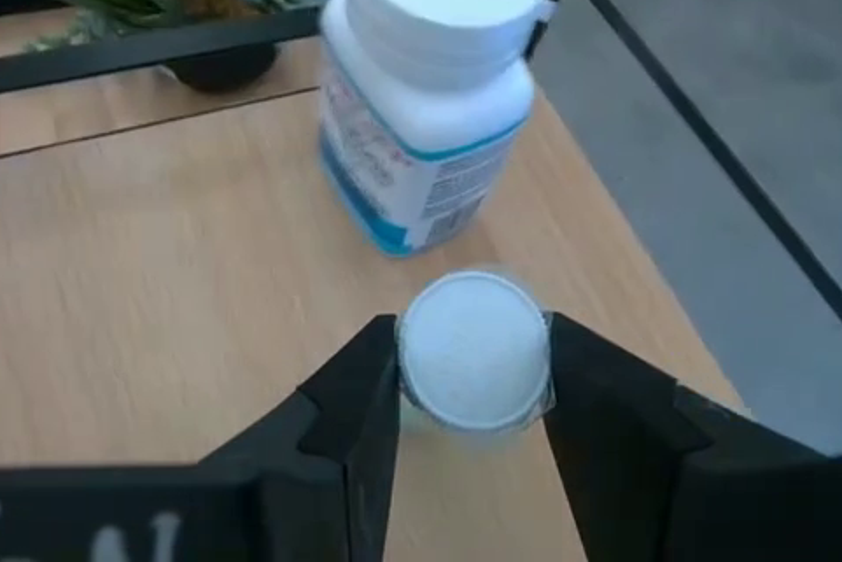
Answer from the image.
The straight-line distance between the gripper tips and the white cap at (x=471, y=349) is 1.6 centimeters.
